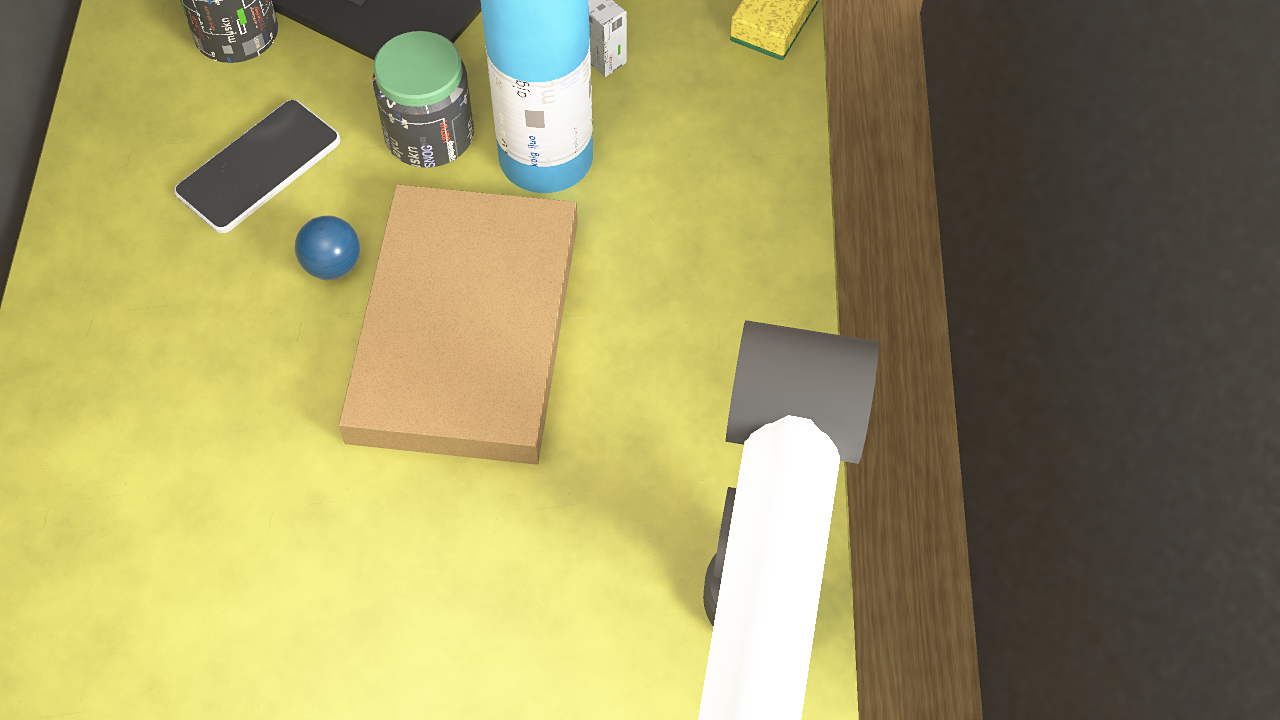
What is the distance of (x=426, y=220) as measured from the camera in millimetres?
1385

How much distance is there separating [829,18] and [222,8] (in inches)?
52.81

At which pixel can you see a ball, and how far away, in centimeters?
(327,247), 135.0 centimeters

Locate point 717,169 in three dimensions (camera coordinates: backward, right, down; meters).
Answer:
(-1.459, 0.072, -0.176)

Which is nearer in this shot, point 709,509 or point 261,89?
point 709,509

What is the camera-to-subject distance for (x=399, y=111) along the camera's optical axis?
1385 mm

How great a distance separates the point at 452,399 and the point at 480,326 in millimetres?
73

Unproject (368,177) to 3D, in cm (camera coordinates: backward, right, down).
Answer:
(-145.1, -25.0, -16.8)

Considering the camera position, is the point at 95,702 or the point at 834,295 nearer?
the point at 95,702

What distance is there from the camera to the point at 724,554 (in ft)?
3.665

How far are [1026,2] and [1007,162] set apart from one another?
19.4cm

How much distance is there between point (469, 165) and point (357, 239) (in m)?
0.144

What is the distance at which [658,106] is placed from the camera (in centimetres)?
149.6

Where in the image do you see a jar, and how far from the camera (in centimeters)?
[423,99], 137.3 centimeters

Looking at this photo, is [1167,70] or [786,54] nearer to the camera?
[1167,70]

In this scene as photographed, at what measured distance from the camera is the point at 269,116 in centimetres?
147.6

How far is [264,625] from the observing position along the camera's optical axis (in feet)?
4.045

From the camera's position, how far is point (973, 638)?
2.040 metres

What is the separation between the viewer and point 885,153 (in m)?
2.434
